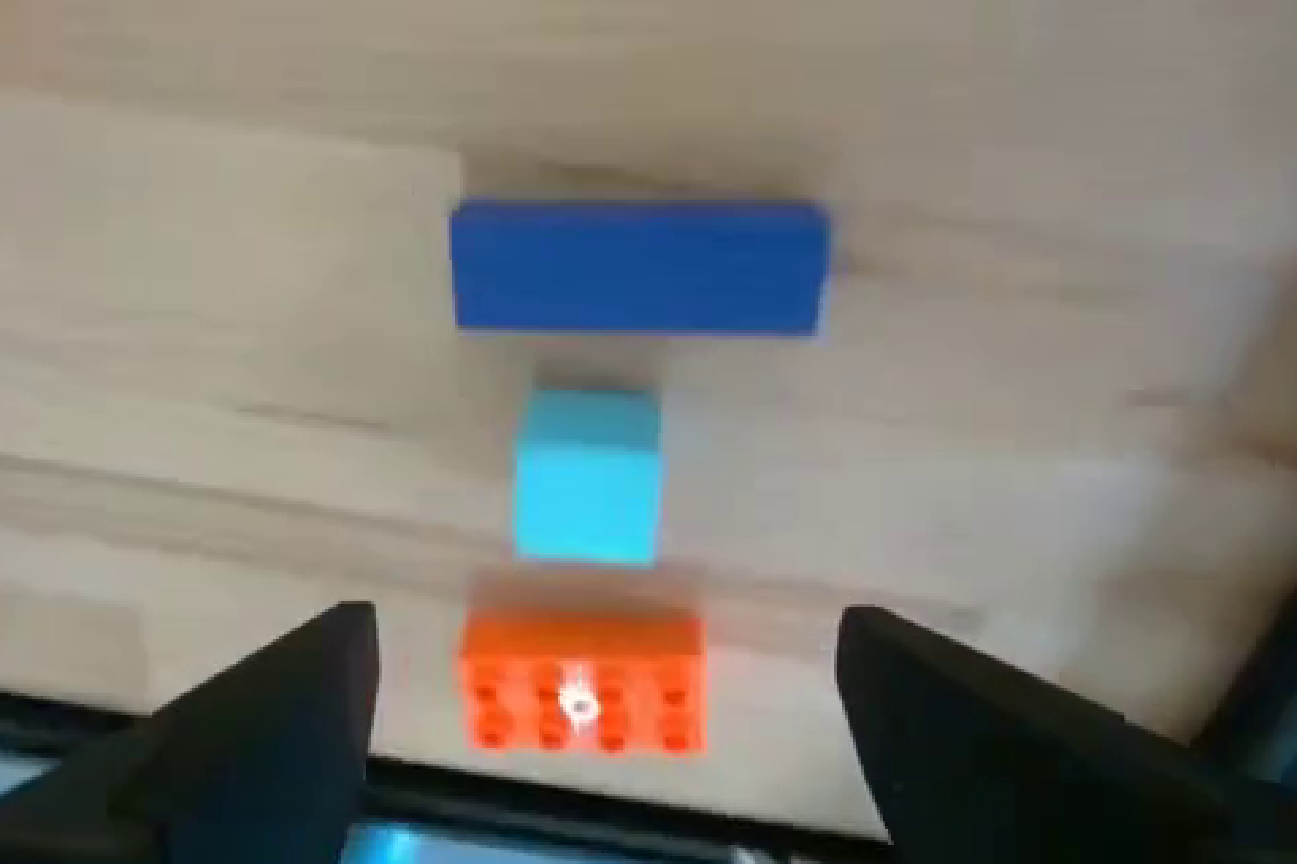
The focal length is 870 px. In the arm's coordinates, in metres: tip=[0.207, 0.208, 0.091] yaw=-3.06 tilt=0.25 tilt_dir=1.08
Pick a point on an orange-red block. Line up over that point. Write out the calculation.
Orange-red block: pixel (578, 675)
Where the gripper would land: (643, 341)
Offset right in the image: about -0.010 m
Offset up in the image: about -0.091 m
Image right, in the arm's axes = (cos(yaw), sin(yaw)) = (cos(-3.06), sin(-3.06)) = (-0.997, -0.082)
Image up, in the arm's axes = (-sin(yaw), cos(yaw)) = (0.082, -0.997)
Move = offset right * image right + offset up * image up = -0.010 * (-0.997, -0.082) + (-0.091) * (0.082, -0.997) = (0.003, 0.092) m
New position = tip + move = (0.207, 0.208) + (0.003, 0.092) = (0.210, 0.300) m
Distance to move = sqrt(0.003^2 + 0.092^2) = 0.092 m
Lined up before the move (within 0.02 m)? 0.092 >= 0.02, so no
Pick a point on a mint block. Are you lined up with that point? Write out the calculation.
Mint block: pixel (588, 475)
Where the gripper would land: (643, 341)
Offset right in the image: about -0.009 m
Offset up in the image: about -0.025 m
Image right, in the arm's axes = (cos(yaw), sin(yaw)) = (cos(-3.06), sin(-3.06)) = (-0.997, -0.082)
Image up, in the arm's axes = (-sin(yaw), cos(yaw)) = (0.082, -0.997)
Move = offset right * image right + offset up * image up = -0.009 * (-0.997, -0.082) + (-0.025) * (0.082, -0.997) = (0.007, 0.026) m
New position = tip + move = (0.207, 0.208) + (0.007, 0.026) = (0.214, 0.234) m
Distance to move = sqrt(0.007^2 + 0.026^2) = 0.027 m
Lined up (within 0.02 m)? 0.027 >= 0.02, so no
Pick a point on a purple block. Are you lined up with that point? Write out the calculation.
Purple block: pixel (640, 266)
Where the gripper would land: (643, 341)
Offset right in the image: about -0.002 m
Offset up in the image: about 0.016 m
Image right, in the arm's axes = (cos(yaw), sin(yaw)) = (cos(-3.06), sin(-3.06)) = (-0.997, -0.082)
Image up, in the arm's axes = (-sin(yaw), cos(yaw)) = (0.082, -0.997)
Move = offset right * image right + offset up * image up = -0.002 * (-0.997, -0.082) + 0.016 * (0.082, -0.997) = (0.003, -0.016) m
New position = tip + move = (0.207, 0.208) + (0.003, -0.016) = (0.210, 0.192) m
Distance to move = sqrt(0.003^2 + (-0.016)^2) = 0.016 m
Lined up (within 0.02 m)? 0.016 < 0.02, so yes
